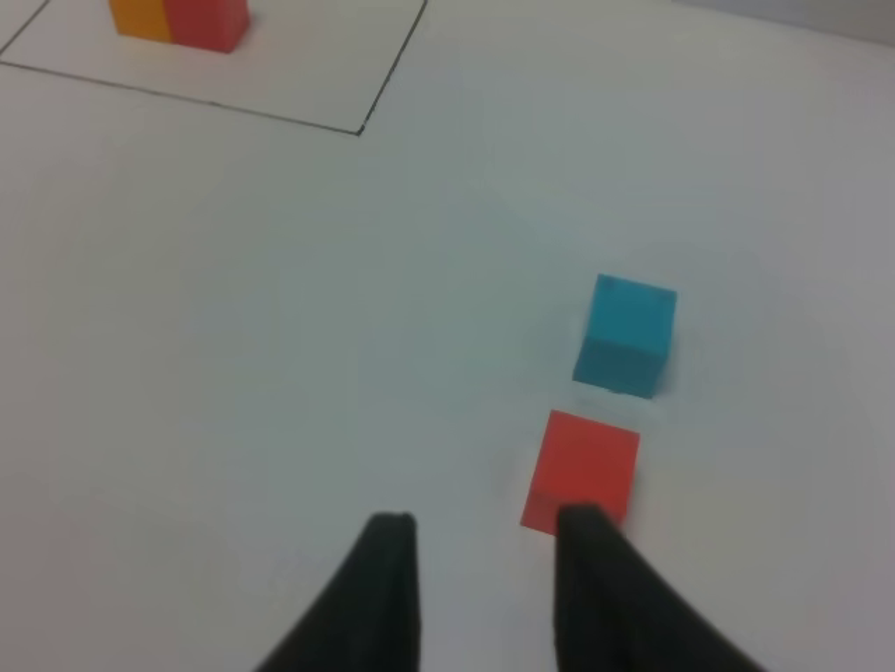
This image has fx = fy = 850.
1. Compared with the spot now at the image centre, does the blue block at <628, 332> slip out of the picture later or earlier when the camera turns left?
earlier
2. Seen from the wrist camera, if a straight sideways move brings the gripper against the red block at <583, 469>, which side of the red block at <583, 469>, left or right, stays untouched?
right
